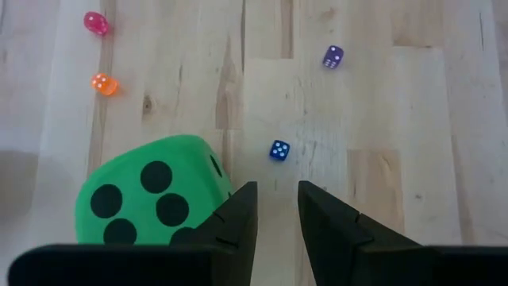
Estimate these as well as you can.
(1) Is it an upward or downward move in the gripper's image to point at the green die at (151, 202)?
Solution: down
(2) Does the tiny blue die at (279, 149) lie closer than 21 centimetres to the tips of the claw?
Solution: Yes
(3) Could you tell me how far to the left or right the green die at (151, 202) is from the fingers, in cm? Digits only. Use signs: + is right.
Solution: -6.4
